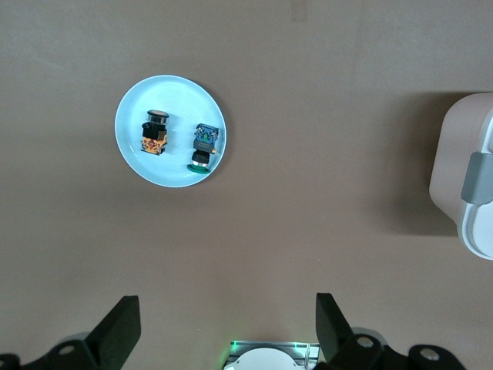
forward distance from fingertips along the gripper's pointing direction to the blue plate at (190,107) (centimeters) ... 34
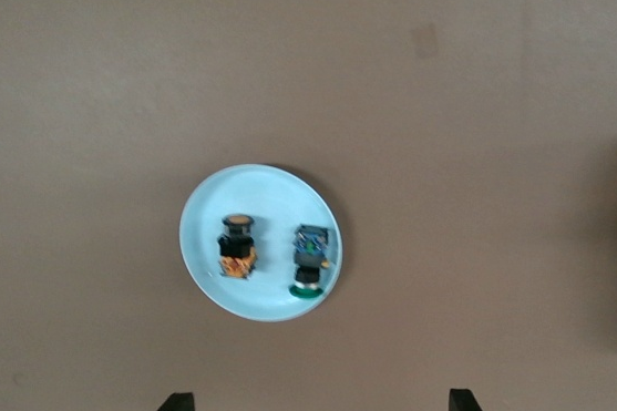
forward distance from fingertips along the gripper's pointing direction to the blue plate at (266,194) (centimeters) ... 32
